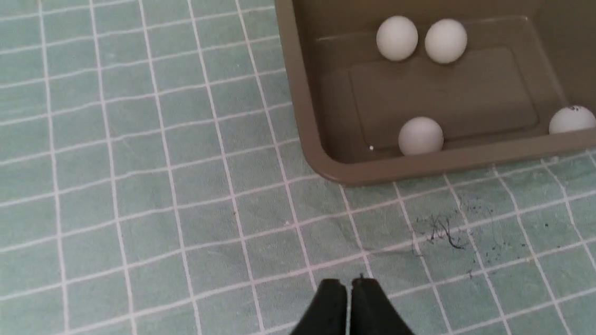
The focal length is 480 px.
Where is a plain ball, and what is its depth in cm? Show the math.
Pixel: (397, 32)
Opposite edges: (376, 38), (417, 38)
Span in pixels = 417 - 376 = 41 px
True span ≈ 3.9 cm
Depth = focal length * true span / span in pixels = 480 * 3.9 / 41 = 45.7 cm
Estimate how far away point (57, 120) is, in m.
0.431
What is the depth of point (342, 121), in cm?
45.0
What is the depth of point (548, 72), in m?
0.486
